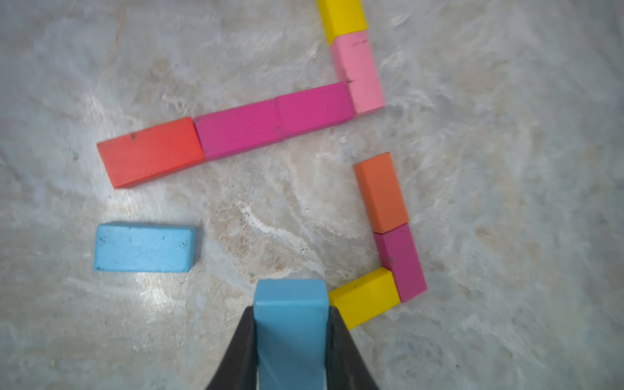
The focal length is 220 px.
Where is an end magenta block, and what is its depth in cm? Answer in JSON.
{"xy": [395, 242], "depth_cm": 18.8}
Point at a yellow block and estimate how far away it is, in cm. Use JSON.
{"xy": [369, 295], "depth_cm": 18.3}
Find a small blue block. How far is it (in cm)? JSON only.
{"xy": [133, 247], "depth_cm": 14.4}
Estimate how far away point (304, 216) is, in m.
0.184
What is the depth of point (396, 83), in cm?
20.3
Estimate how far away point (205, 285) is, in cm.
16.7
